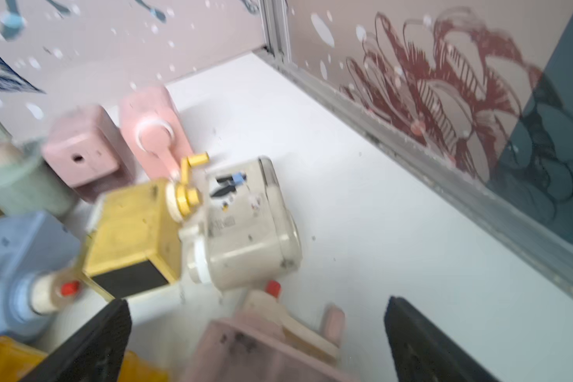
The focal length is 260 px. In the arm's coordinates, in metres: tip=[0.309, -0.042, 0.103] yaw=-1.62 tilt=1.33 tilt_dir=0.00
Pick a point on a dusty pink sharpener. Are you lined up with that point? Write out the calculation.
Dusty pink sharpener: at (152, 131)
Going straight down, the gripper lands at: (275, 352)
Gap right in the image: about -0.106 m
Gap up in the image: about 0.163 m
Image right, in the arm's axes = (cos(yaw), sin(yaw)) = (cos(-1.62), sin(-1.62)) = (-0.049, -0.999)
Image up, in the arm's axes = (-sin(yaw), cos(yaw)) = (0.999, -0.049)
Move = gap right * image right + gap up * image up = -0.106 * (-0.049, -0.999) + 0.163 * (0.999, -0.049) = (0.168, 0.098) m
Goal = tip + move = (0.309, -0.042) + (0.168, 0.098) = (0.477, 0.056) m
Length of the move = sqrt(0.168^2 + 0.098^2) = 0.194 m
Lined up (within 0.02 m)? 0.194 >= 0.02, so no
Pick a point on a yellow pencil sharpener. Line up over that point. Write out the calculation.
Yellow pencil sharpener: at (131, 260)
Going straight down, the gripper lands at: (275, 352)
Gap right in the image: about -0.099 m
Gap up in the image: about 0.056 m
Image right, in the arm's axes = (cos(yaw), sin(yaw)) = (cos(-1.62), sin(-1.62)) = (-0.049, -0.999)
Image up, in the arm's axes = (-sin(yaw), cos(yaw)) = (0.999, -0.049)
Move = gap right * image right + gap up * image up = -0.099 * (-0.049, -0.999) + 0.056 * (0.999, -0.049) = (0.061, 0.096) m
Goal = tip + move = (0.309, -0.042) + (0.061, 0.096) = (0.370, 0.054) m
Length of the move = sqrt(0.061^2 + 0.096^2) = 0.114 m
Lined up before moving (within 0.02 m)? 0.114 >= 0.02, so no
